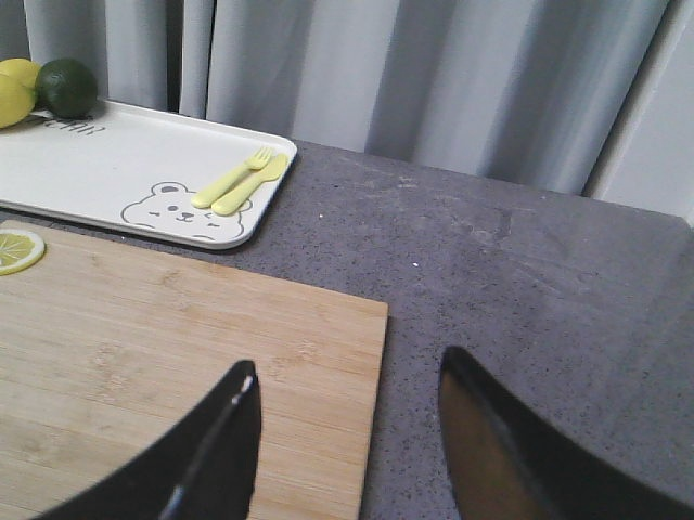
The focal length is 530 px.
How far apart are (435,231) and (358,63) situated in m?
0.256

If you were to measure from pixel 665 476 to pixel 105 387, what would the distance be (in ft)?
1.198

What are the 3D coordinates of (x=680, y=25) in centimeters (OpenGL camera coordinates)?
(38.1, 25.1, -60.7)

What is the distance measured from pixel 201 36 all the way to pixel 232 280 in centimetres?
40.3

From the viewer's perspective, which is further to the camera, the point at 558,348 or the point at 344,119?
the point at 344,119

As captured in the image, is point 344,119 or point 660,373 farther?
point 344,119

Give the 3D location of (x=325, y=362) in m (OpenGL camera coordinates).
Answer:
(-0.012, -0.080, -0.371)

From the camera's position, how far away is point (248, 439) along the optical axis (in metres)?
0.089

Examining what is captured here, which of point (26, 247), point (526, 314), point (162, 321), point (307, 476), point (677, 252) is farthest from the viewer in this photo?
point (677, 252)

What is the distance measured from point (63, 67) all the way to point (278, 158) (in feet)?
0.880

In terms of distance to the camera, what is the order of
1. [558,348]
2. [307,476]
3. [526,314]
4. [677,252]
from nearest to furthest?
[307,476], [558,348], [526,314], [677,252]

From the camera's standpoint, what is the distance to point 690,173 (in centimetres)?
68.0

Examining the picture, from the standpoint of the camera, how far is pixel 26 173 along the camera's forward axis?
53.4cm

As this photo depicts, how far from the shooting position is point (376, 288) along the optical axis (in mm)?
479

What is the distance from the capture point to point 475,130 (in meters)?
0.721

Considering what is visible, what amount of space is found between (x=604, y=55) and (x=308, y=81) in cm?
37.7

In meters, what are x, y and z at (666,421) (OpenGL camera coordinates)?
(0.238, -0.129, -0.398)

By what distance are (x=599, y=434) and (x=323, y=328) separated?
0.207m

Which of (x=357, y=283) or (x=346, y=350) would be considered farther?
(x=357, y=283)

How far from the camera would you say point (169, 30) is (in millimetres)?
711

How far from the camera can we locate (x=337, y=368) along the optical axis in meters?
0.368

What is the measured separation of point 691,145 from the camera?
26.08 inches

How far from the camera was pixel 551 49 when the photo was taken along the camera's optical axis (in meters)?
0.676
